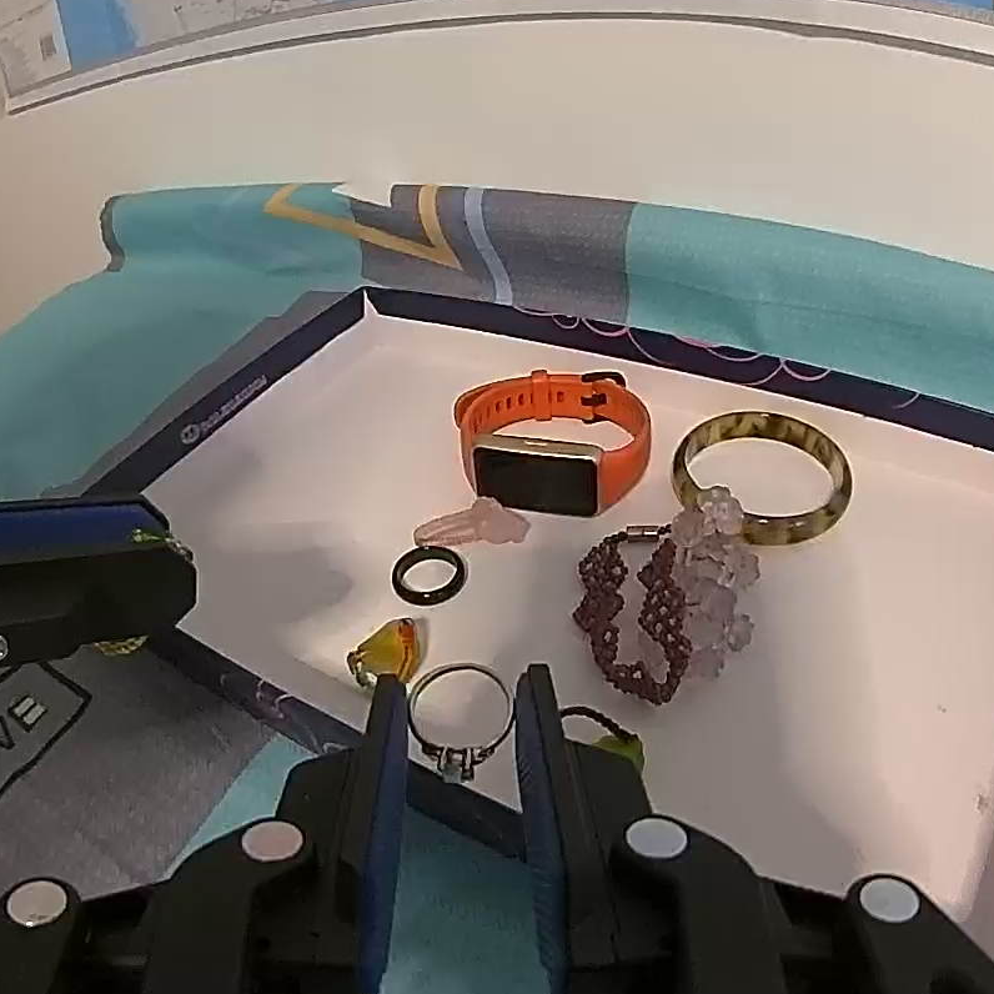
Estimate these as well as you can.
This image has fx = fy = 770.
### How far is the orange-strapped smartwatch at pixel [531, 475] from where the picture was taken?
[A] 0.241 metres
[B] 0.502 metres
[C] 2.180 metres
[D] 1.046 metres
A

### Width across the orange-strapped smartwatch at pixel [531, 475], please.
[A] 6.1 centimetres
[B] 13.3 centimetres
A

